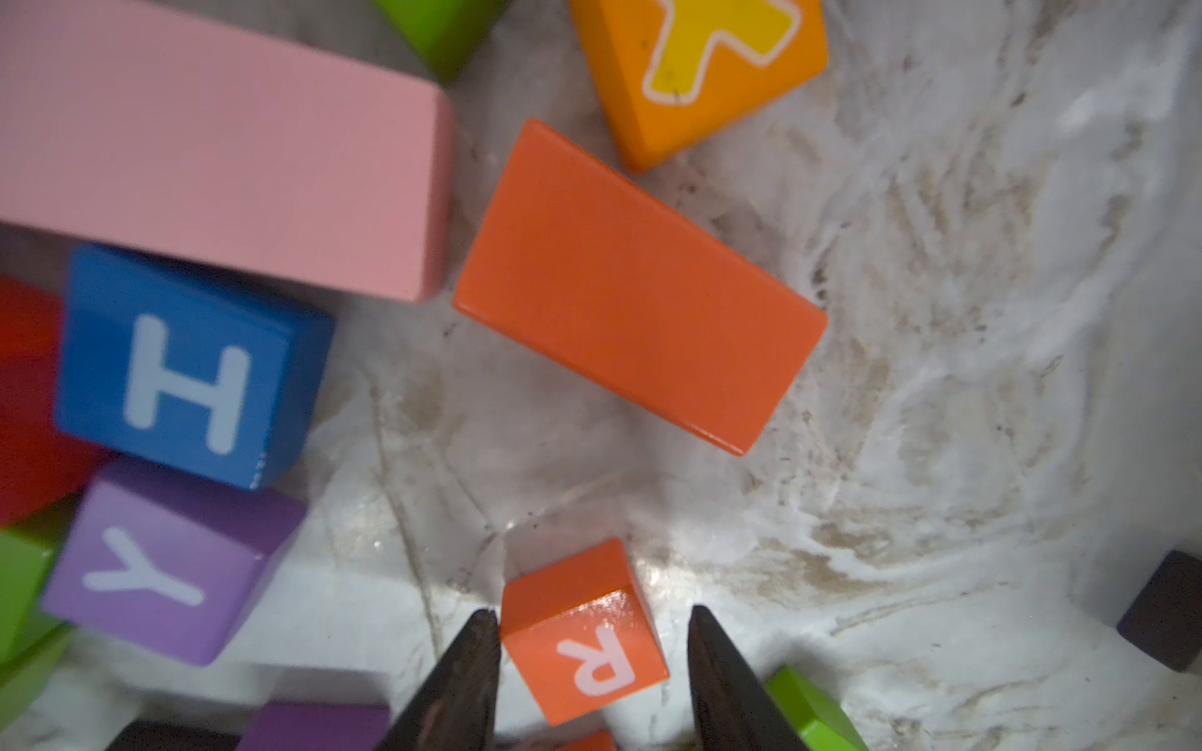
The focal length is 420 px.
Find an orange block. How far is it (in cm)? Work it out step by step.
Pixel: (595, 275)
Opposite edges: (488, 209), (784, 395)
Span in the image = √((784 − 488)² + (395 − 209)²) = 350 px
Actual span ≈ 5.9 cm
Depth = focal length × actual span ÷ span in the image = 420 × 5.9 ÷ 350 = 7.1 cm
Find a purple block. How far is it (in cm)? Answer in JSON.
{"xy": [173, 551], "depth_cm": 7.3}
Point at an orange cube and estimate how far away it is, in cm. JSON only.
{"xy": [686, 61], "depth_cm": 5.7}
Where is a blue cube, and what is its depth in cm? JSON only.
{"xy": [194, 358], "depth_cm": 6.4}
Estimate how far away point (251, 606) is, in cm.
8.7
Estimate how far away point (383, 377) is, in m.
0.084
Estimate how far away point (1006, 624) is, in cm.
12.5
